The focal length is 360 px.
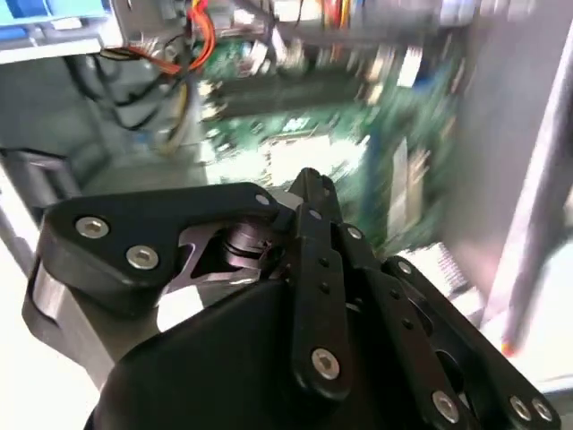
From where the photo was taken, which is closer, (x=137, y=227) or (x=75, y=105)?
(x=137, y=227)

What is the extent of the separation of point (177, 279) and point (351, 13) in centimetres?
25.2

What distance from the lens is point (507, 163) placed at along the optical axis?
281 mm

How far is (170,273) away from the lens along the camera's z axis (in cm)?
7.4

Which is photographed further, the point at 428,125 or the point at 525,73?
the point at 428,125

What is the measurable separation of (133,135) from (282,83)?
15.7cm

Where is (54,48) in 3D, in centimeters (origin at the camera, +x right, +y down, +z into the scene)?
(-11.2, -8.0, 17.0)

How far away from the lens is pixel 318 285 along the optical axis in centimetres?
8.4

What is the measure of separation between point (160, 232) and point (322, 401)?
1.97 inches

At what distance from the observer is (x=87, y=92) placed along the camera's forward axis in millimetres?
327

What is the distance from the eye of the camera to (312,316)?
0.073m

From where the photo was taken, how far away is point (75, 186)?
221mm

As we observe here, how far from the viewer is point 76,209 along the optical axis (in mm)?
76

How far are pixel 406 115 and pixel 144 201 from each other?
314mm

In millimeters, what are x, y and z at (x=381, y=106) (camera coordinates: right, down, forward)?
(92, -103, 340)

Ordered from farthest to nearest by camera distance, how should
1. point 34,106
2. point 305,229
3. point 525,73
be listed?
point 34,106 > point 525,73 > point 305,229

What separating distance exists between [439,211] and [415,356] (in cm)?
36.1

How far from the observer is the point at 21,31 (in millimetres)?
169

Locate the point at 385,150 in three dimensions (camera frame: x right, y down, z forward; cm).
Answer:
(10.2, -6.4, 36.3)

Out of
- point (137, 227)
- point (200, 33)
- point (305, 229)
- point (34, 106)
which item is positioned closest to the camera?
point (137, 227)

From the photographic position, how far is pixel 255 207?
11.2 centimetres

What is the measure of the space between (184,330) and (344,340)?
3.1 cm
